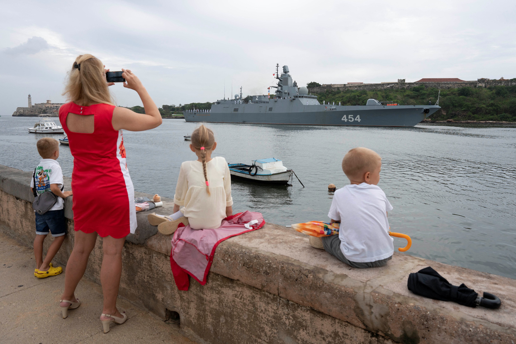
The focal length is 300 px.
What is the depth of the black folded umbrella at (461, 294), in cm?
120.2
